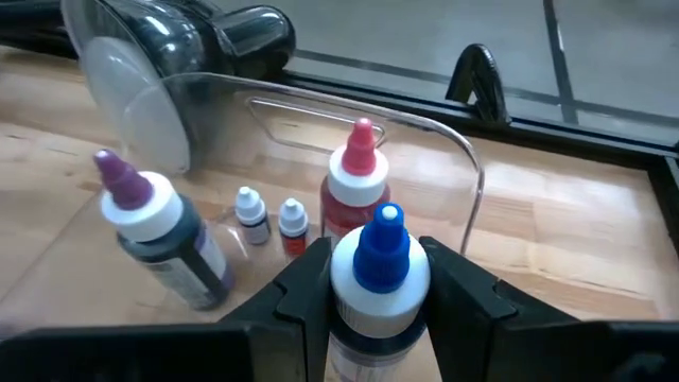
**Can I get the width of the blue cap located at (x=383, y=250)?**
1.2 cm, roughly.

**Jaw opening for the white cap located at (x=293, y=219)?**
Somewhere near 1.7 cm.

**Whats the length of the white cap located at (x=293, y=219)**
It's about 2.5 cm long.

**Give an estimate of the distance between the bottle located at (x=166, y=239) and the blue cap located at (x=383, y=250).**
The distance is about 11.3 cm.

